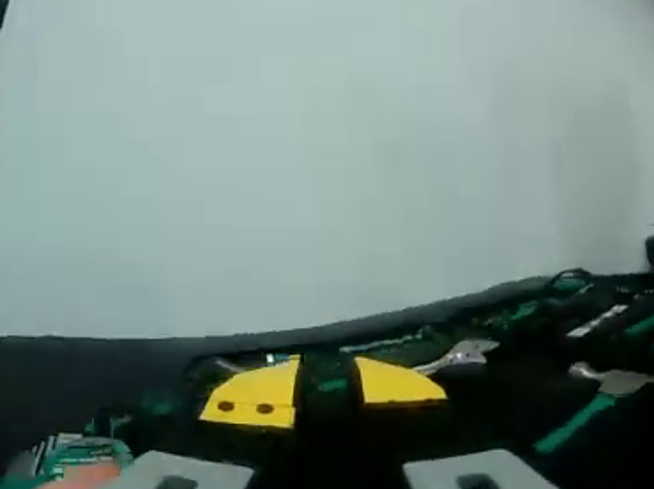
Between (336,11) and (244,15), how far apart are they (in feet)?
0.674

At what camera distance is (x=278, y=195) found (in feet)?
2.185

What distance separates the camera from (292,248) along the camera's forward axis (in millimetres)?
672

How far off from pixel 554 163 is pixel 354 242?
24.94 inches

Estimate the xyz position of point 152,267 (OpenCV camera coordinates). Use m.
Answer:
(-0.300, 0.046, 0.599)

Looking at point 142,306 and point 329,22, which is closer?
point 142,306

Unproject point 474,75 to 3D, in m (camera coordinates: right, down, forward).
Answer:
(0.369, -0.410, 0.804)

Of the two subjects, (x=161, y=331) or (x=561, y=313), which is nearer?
(x=561, y=313)

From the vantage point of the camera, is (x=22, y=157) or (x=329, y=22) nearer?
(x=22, y=157)

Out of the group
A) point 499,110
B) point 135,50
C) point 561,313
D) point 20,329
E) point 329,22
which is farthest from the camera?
point 499,110

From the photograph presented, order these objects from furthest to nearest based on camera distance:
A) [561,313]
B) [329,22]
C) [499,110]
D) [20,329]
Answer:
1. [499,110]
2. [329,22]
3. [20,329]
4. [561,313]

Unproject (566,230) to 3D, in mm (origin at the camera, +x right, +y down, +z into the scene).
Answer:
(662, -19, 884)

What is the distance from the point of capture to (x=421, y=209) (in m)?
0.748

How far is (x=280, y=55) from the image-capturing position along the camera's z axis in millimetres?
670

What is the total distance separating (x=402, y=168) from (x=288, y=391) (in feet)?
2.280

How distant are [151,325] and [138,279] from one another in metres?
0.083

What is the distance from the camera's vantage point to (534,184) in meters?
0.848

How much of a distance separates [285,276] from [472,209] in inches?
17.17

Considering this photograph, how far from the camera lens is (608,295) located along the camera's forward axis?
0.361m

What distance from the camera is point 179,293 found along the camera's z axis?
61.1cm

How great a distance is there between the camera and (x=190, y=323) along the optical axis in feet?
2.018

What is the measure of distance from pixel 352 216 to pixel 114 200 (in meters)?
0.442

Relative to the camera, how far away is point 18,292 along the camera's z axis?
515mm
